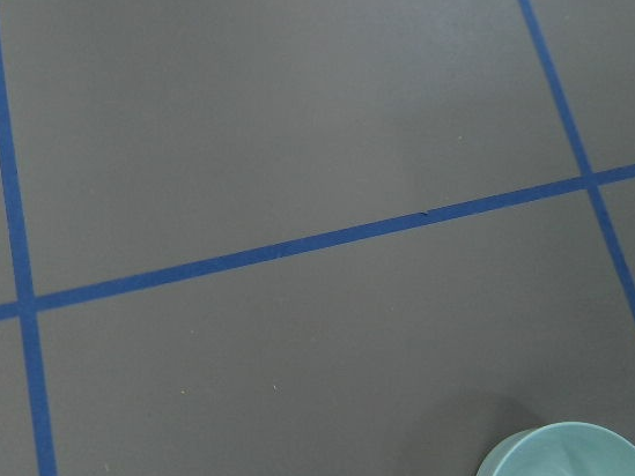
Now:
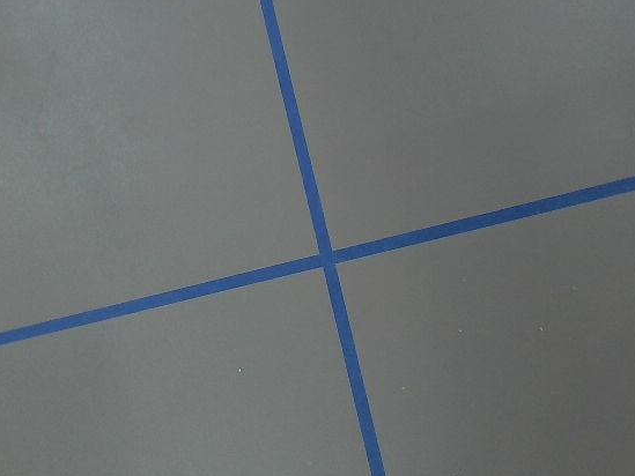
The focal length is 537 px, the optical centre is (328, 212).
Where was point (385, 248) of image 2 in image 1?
[101, 295]
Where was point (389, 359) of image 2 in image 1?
[93, 432]
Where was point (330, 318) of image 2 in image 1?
[22, 381]
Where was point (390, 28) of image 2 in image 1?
[130, 48]
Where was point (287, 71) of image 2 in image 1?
[2, 82]
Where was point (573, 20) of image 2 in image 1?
[322, 61]
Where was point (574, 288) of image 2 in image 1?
[311, 340]
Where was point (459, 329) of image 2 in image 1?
[182, 391]
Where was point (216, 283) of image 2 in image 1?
out of view
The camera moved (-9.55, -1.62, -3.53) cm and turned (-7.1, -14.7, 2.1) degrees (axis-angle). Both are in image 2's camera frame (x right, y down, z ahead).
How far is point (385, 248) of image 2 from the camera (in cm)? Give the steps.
Match in image 1: (101, 295)
Lens distortion: small
Corrected for the turn = (101, 295) rotated by (7.1, 14.7, -2.1) degrees = (254, 229)
Shift in x = 254 − 385 = -131 px
Pixels from centre = 254 − 328 = -74 px
Depth = (focal length × move right − pixels from centre × move ahead) ÷ shift = (537 × (-9.55) − (-74) × (-3.53)) ÷ (-131) = (-5128.35 − 261.22) ÷ (-131) = -5389.57 ÷ (-131) = 41.1 cm
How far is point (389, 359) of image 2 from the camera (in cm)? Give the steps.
Match in image 1: (93, 432)
Lens distortion: small
Corrected for the turn = (93, 432) rotated by (7.1, 14.7, -2.1) degrees = (256, 350)
Shift in x = 256 − 389 = -133 px
Pixels from centre = 256 − 328 = -72 px
Depth = (focal length × move right − pixels from centre × move ahead) ÷ shift = (537 × (-9.55) − (-72) × (-3.53)) ÷ (-133) = (-5128.35 − 254.16) ÷ (-133) = -5382.51 ÷ (-133) = 40.5 cm
